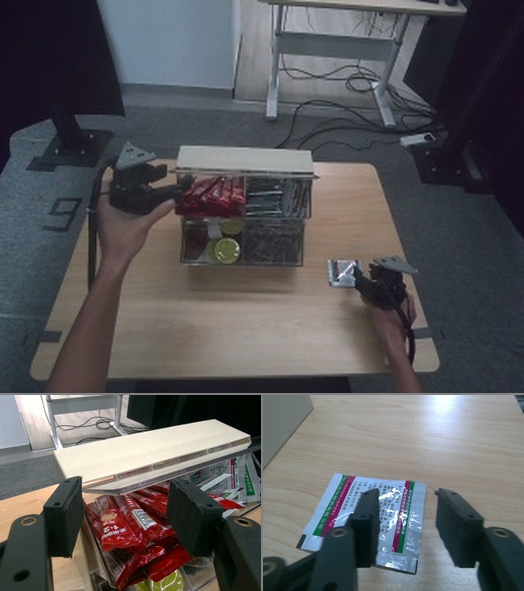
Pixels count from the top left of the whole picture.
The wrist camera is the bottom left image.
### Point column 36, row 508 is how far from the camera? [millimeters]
426 mm.

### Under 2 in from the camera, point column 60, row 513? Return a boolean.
False

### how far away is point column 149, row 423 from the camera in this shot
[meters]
1.871 m.

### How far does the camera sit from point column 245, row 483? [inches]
10.4 in.

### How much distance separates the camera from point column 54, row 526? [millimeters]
75 mm.

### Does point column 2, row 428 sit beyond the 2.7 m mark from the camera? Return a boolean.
False

